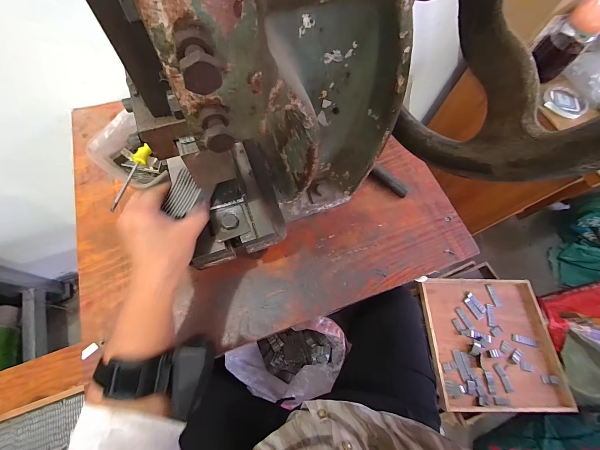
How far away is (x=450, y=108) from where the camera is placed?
0.817 meters

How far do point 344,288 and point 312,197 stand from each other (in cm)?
15.1

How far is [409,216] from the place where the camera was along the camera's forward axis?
0.454m

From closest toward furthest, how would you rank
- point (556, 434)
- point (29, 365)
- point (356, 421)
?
point (356, 421)
point (29, 365)
point (556, 434)

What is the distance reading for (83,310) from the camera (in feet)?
1.181

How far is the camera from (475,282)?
944 millimetres

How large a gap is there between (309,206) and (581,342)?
1131mm

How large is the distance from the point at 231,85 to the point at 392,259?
0.354 meters

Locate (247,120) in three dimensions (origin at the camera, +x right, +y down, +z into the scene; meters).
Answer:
(-0.036, -0.072, 0.181)

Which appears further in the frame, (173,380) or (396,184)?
(396,184)

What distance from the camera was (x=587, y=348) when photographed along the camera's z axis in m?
0.874

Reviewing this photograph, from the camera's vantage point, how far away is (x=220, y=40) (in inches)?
5.10

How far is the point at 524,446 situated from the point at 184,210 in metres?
1.227

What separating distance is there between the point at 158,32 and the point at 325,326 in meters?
0.643

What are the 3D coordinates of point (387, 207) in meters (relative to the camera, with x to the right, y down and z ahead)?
(0.154, -0.031, 0.463)

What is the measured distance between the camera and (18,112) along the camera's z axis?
0.516 metres

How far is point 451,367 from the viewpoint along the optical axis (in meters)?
0.862

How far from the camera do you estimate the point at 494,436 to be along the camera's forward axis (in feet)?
3.036

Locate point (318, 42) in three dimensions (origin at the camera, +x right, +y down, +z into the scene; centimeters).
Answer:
(1.7, -16.4, 23.6)

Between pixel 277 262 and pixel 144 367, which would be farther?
pixel 277 262

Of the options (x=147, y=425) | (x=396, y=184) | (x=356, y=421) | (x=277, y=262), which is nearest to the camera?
(x=147, y=425)

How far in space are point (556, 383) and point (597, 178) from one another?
0.730m

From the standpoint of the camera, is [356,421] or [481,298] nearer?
[356,421]
